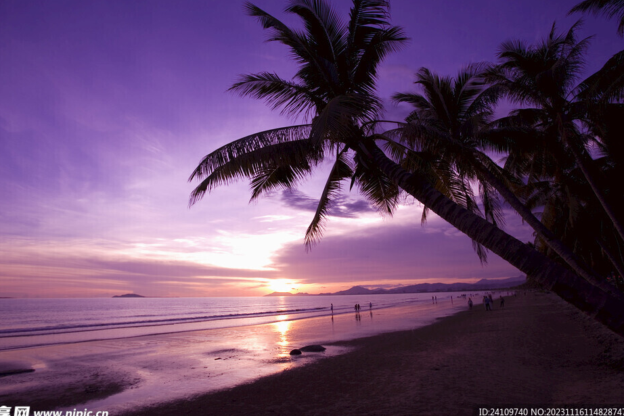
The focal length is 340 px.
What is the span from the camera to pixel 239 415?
7.52 metres

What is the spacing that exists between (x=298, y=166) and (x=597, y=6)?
29.7 feet

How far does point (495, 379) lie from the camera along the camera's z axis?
860 cm

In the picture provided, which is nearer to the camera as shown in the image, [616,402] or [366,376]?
[616,402]

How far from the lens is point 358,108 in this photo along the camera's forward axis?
6033 mm

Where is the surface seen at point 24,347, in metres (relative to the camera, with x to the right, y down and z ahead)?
(-17.96, 8.68, 21.19)

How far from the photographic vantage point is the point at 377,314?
140 feet

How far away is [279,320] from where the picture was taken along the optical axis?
1584 inches

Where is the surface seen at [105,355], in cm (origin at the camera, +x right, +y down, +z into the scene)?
(-1052, 748, 1727)

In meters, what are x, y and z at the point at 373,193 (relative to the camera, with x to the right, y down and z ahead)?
(1.85, -0.46, 10.00)

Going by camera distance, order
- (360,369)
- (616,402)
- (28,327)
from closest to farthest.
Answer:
(616,402) < (360,369) < (28,327)

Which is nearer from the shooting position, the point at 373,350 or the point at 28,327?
the point at 373,350

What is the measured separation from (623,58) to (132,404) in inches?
614

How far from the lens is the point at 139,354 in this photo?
17.1 m

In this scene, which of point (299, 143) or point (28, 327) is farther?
point (28, 327)

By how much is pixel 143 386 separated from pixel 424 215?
10856 mm

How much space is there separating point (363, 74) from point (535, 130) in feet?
18.5

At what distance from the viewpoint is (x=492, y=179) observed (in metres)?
9.51

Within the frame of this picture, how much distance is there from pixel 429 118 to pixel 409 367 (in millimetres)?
8279

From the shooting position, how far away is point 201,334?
86.8 ft

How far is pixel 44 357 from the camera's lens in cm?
1713

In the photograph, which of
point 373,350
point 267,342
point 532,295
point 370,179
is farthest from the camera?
point 532,295

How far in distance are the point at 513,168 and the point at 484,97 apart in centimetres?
431
